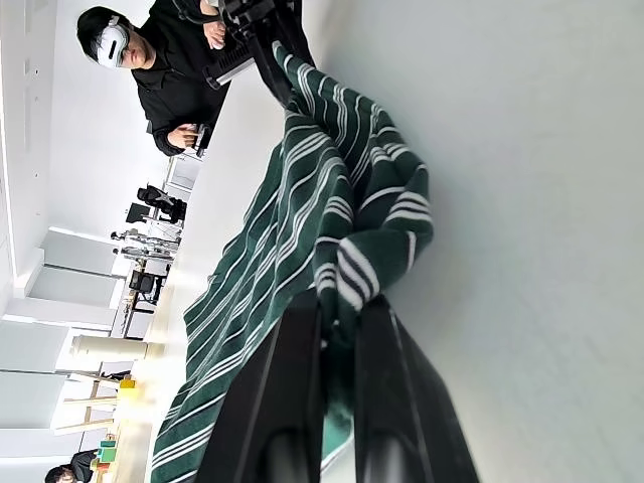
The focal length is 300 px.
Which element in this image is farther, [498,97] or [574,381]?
[498,97]

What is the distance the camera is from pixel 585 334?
81mm

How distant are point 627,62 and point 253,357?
0.132m

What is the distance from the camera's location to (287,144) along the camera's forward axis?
0.184 metres

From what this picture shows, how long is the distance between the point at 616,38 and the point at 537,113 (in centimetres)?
2.8

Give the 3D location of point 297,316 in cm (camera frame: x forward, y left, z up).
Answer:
(7.2, 0.8, -1.3)

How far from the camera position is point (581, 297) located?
83 millimetres

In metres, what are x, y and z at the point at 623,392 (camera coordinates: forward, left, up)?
(0.072, -0.071, -0.031)

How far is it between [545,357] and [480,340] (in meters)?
0.018

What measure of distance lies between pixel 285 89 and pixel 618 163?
20.3 cm

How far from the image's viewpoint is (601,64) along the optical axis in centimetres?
9.2

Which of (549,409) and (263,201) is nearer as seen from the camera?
(549,409)

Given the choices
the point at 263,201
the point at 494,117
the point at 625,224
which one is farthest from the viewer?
the point at 263,201

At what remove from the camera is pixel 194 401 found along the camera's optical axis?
197mm

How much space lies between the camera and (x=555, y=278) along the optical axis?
89 mm

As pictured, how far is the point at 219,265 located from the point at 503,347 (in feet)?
0.879

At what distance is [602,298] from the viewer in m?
0.080

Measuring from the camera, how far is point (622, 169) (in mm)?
82

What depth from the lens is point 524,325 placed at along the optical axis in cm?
9.2

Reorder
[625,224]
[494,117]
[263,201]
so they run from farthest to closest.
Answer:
[263,201] → [494,117] → [625,224]

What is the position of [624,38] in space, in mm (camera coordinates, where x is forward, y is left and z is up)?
(88, -89, 67)

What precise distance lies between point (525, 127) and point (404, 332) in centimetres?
9.0

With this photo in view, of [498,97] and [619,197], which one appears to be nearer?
[619,197]
